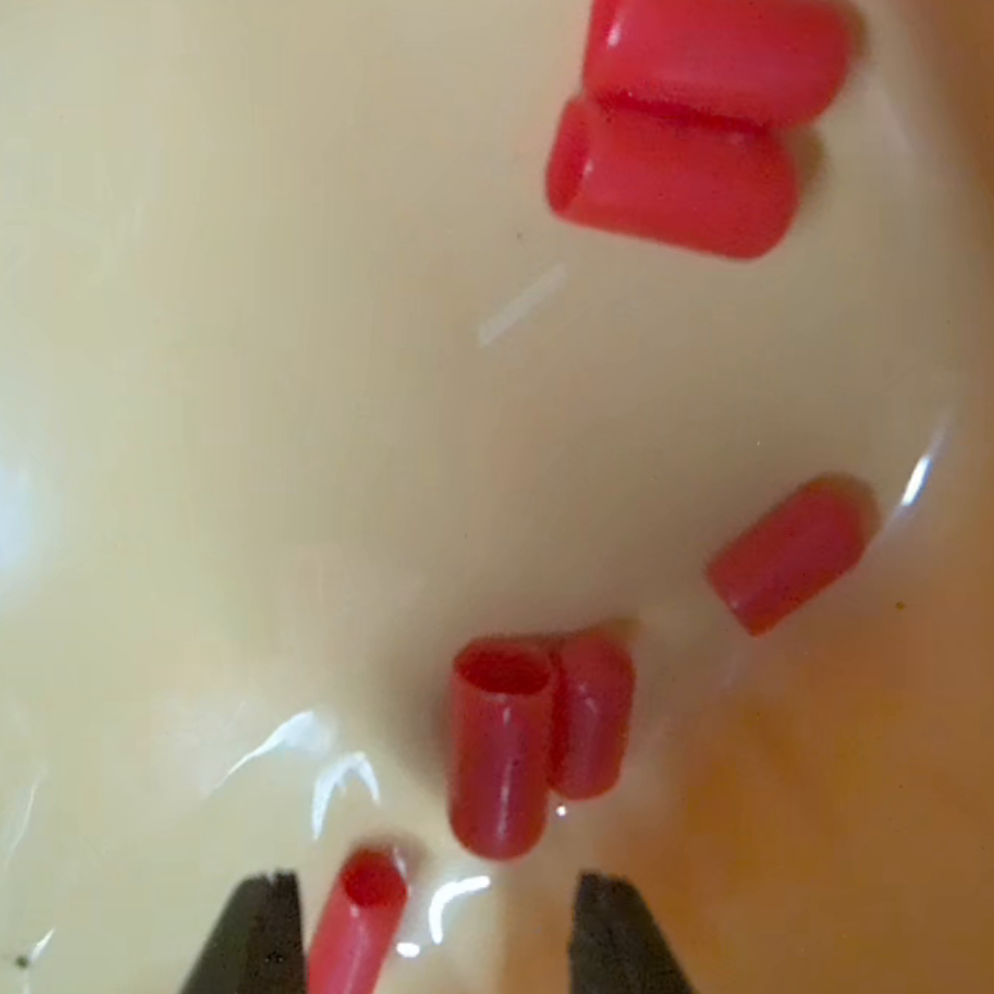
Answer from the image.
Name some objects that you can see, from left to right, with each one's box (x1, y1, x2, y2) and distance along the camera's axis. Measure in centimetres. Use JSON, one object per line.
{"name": "red plastic cap", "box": [448, 639, 560, 861], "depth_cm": 11.5}
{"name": "red plastic cap", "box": [546, 96, 799, 261], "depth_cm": 9.8}
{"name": "red plastic cap", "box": [550, 631, 636, 800], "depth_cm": 12.0}
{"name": "red plastic cap", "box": [706, 479, 875, 636], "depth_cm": 11.9}

